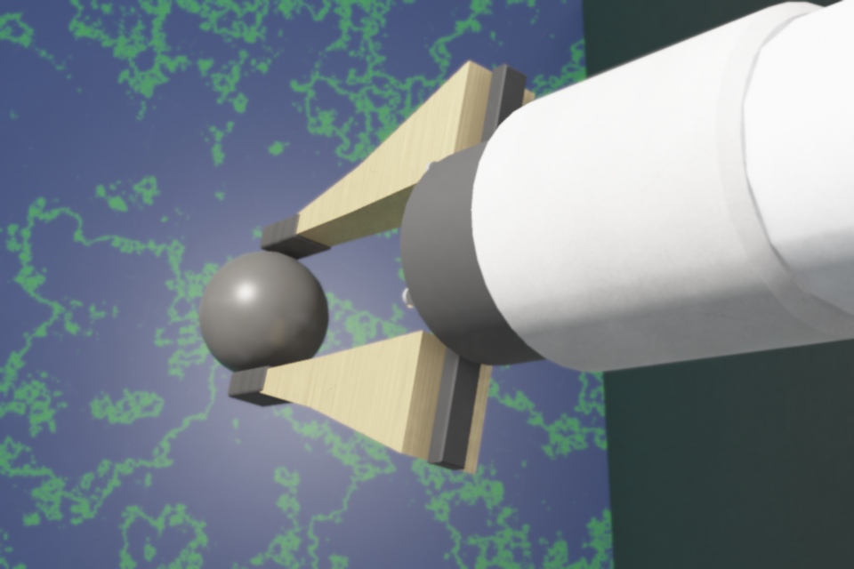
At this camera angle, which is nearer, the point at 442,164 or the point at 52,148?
the point at 442,164

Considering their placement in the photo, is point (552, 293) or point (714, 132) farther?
point (552, 293)

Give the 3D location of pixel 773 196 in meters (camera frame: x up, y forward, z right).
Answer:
(0.015, 0.222, 0.060)

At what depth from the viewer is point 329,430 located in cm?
149.6

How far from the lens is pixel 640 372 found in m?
1.237

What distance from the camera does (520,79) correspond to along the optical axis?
0.345 meters

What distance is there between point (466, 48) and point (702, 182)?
1391 mm

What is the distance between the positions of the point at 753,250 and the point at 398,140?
0.523 feet

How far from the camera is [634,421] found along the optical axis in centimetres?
127.9

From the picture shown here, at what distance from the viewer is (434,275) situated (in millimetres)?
301

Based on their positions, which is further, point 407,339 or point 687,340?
point 407,339

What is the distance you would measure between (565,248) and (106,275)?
1.342 meters

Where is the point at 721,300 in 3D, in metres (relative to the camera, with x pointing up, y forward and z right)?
(-0.003, 0.238, 0.055)

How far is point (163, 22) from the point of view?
5.251 feet

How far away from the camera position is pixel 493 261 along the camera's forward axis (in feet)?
0.907

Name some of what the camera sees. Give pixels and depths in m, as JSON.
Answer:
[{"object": "ball", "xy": [263, 312], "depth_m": 0.401}]

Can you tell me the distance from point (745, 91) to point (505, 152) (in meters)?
0.064

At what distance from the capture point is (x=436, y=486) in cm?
148.2
